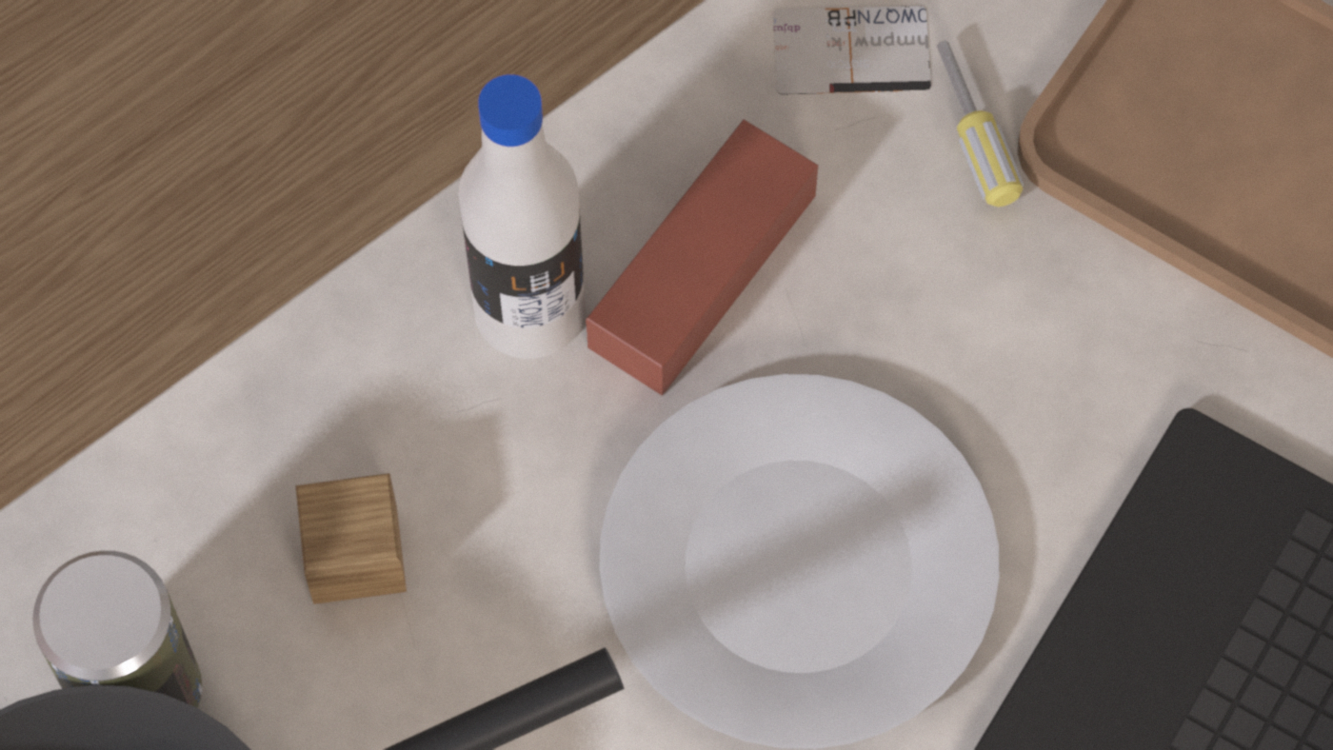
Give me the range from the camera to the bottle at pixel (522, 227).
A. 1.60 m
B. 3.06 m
A

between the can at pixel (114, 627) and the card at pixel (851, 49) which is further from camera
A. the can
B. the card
B

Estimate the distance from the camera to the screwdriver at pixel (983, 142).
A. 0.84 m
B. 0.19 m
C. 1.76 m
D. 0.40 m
C

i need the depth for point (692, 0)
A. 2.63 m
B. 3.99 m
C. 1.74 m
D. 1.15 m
A

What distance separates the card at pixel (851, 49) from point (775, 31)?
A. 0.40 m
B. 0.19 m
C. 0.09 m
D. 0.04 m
D

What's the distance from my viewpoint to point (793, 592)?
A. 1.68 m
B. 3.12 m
A

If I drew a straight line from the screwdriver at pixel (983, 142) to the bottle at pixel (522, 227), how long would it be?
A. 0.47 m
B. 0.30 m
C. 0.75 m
B

